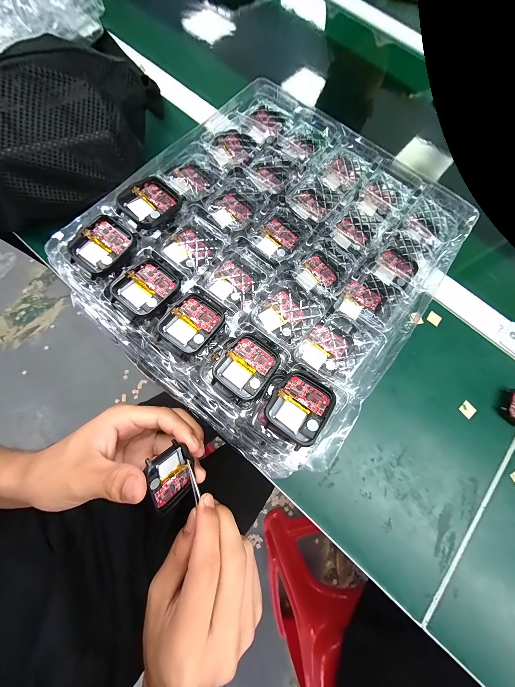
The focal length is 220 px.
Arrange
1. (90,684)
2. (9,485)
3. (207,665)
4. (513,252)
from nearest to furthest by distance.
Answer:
1. (207,665)
2. (9,485)
3. (90,684)
4. (513,252)

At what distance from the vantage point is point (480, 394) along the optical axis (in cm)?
25.8

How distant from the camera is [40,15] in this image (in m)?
0.30

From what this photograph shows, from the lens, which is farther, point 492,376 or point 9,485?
point 492,376

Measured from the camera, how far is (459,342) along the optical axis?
0.27 m

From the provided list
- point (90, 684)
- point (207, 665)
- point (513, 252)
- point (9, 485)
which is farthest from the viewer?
point (513, 252)

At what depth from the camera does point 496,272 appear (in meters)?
0.59

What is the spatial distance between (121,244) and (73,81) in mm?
220

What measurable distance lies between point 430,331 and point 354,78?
2.748 feet

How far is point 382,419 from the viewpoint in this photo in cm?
24.7

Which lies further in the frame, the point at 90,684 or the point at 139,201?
the point at 90,684

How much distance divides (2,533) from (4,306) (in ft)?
3.72

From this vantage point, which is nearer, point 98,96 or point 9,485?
point 9,485

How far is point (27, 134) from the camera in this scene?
0.22m

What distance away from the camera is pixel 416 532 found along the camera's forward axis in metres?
0.22

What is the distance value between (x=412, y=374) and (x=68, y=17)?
678 mm

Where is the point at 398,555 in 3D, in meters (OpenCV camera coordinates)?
(0.137, 0.206, 0.213)

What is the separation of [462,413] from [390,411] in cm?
8.4

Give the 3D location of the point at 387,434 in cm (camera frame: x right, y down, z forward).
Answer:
(14.4, 10.1, 24.3)

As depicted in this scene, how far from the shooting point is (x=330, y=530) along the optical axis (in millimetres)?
218

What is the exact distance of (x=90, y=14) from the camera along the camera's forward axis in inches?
12.74

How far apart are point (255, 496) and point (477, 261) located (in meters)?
0.84

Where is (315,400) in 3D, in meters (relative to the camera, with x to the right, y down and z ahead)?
(0.039, 0.039, 0.150)
